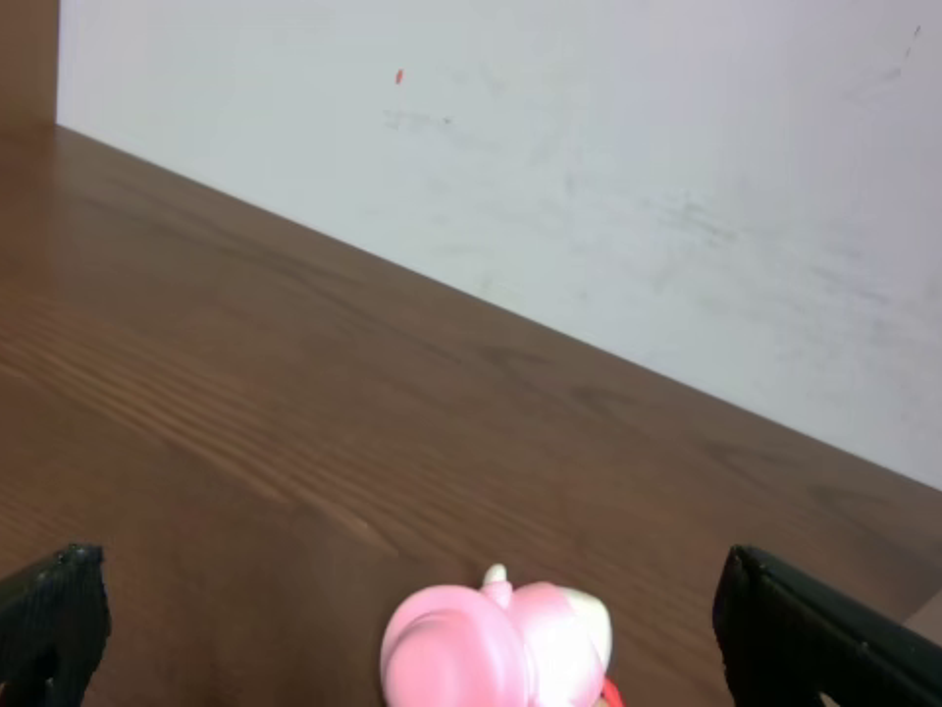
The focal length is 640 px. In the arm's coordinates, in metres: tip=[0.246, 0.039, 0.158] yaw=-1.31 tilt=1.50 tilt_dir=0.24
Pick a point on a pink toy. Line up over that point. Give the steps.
Pink toy: pixel (497, 647)
Where the gripper would land: below the picture
Offset right in the picture ≈ 0.074 m
Offset up in the picture ≈ 0.081 m
Picture right, in the arm's axes = (cos(yaw), sin(yaw)) = (cos(-1.31), sin(-1.31)) = (0.258, -0.966)
Picture up, in the arm's axes = (-sin(yaw), cos(yaw)) = (0.966, 0.258)
Move = offset right × picture right + offset up × picture up = 0.074 × (0.258, -0.966) + 0.081 × (0.966, 0.258) = (0.097, -0.051) m
New position = tip + move = (0.246, 0.039) + (0.097, -0.051) = (0.343, -0.012) m
Distance to move = √(0.097² + (-0.051)²) = 0.110 m
Lined up before moving (within 0.02 m)? 0.110 ≥ 0.02, so no
